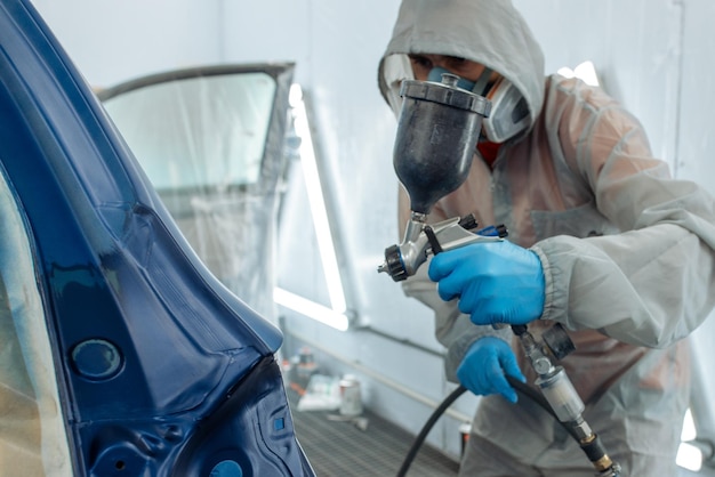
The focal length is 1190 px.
Looking at the picture, what's the actual width of the blue latex glove at (491, 282)? In m, please.
Answer: 0.09 m.
Please report the distance between the lens and the spray paint gun at (435, 169). In m, please.
Answer: 1.29 m.
Work out how far the coverall cuff at (552, 286) is from the camera's viewpoint. In m, please.
Answer: 1.28 m.
whats closer to the camera the respirator mask or the blue latex glove at (491, 282)
Answer: The blue latex glove.
